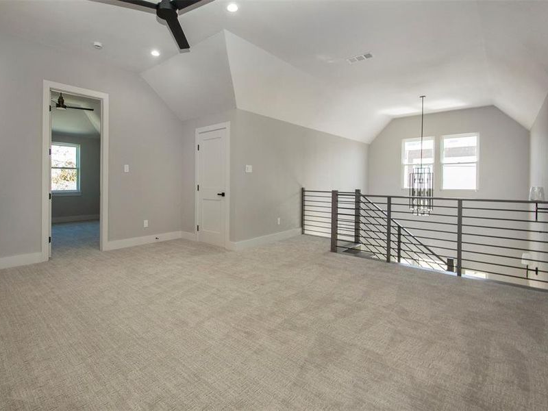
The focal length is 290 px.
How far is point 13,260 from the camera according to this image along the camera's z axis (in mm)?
3672

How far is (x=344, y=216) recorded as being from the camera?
7.50 metres

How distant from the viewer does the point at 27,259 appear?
378 centimetres

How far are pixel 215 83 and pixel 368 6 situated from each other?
235 cm

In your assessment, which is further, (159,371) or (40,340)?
(40,340)

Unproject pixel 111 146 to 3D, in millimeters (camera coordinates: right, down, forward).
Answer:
(-2605, -938, 4594)

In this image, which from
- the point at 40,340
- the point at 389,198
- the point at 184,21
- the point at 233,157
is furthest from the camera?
the point at 233,157

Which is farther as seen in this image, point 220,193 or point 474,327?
point 220,193

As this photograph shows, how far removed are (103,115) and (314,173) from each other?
4.15 metres

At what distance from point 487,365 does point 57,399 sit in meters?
2.39

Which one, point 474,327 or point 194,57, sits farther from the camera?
point 194,57

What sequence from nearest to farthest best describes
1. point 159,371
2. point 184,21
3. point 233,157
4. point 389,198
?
point 159,371, point 184,21, point 389,198, point 233,157

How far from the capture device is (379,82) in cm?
509

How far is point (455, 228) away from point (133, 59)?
8.09 metres

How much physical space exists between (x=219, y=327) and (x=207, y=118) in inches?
155

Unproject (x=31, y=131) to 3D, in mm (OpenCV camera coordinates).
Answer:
(-3191, -977, 3778)

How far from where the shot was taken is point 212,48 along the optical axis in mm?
3783

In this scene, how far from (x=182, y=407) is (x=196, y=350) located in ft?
1.60

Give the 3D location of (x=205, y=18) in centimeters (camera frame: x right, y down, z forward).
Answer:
(-77, -211, 322)

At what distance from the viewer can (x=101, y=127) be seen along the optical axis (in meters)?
4.52

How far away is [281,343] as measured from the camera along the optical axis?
1.95 meters

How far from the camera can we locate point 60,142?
7699mm

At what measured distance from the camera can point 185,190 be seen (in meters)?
5.63
